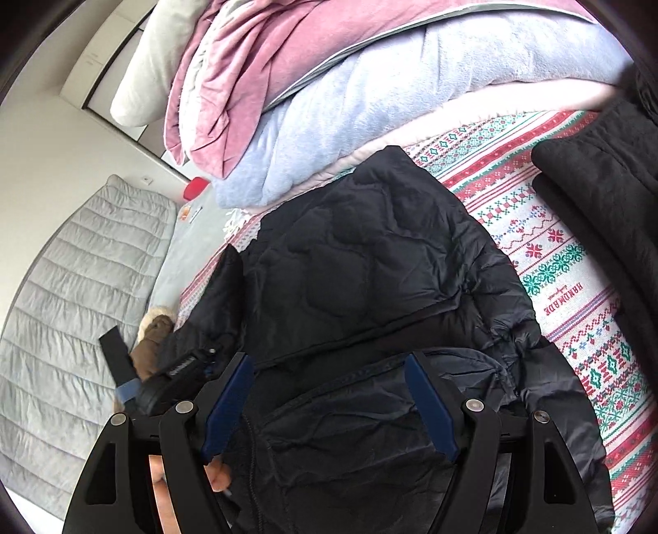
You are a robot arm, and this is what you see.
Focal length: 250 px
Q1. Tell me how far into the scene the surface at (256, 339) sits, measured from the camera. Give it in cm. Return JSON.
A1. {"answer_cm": 28.9}

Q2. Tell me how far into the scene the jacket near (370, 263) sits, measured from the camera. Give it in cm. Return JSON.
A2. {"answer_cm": 23.8}

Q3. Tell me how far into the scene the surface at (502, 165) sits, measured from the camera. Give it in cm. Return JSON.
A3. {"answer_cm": 21.0}

